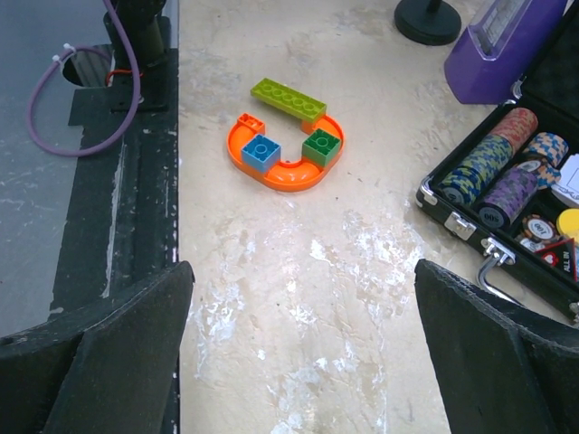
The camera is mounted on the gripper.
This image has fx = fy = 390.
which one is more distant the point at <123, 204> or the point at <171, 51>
The point at <171, 51>.
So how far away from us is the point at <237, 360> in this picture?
34.6 cm.
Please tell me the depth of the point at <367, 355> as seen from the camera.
34.9 cm.
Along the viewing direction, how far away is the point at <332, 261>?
40.0 cm.
